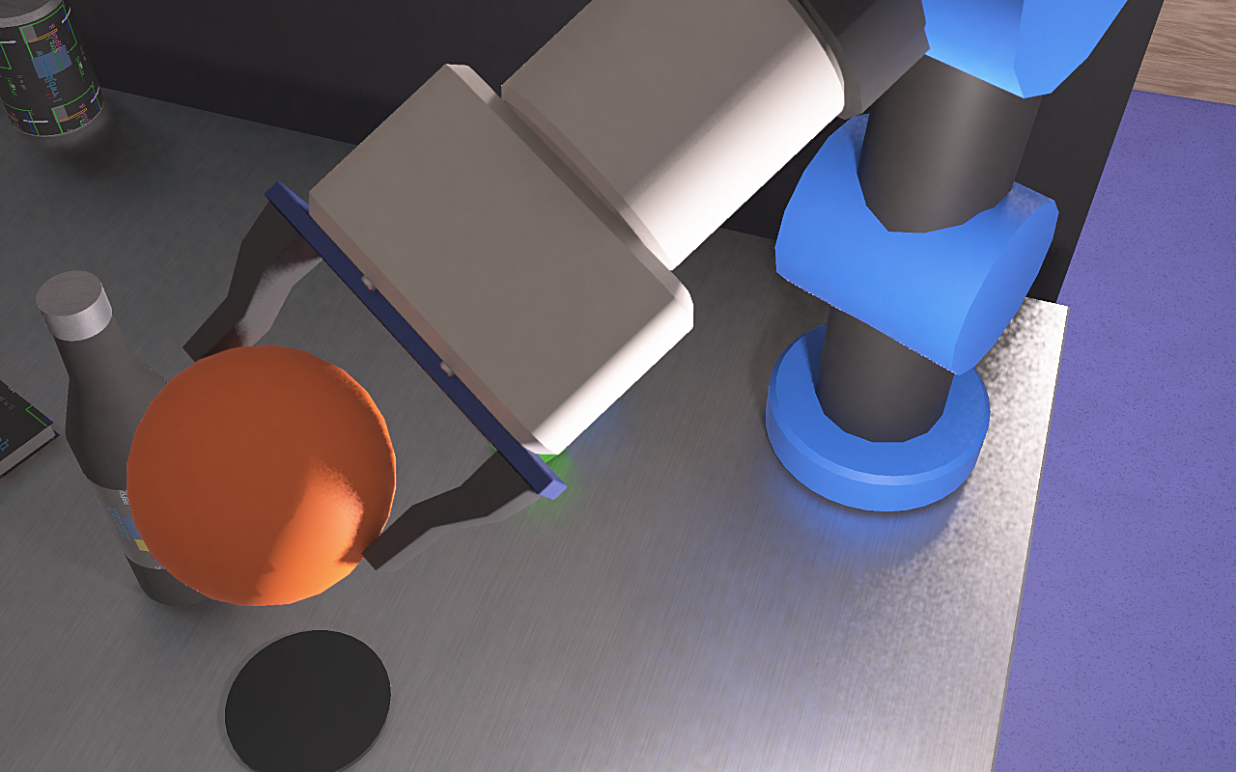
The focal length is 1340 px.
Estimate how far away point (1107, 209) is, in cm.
215.2
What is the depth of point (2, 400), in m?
0.869
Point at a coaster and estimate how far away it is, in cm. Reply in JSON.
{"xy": [308, 703], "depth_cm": 74.0}
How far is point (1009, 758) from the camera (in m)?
1.543
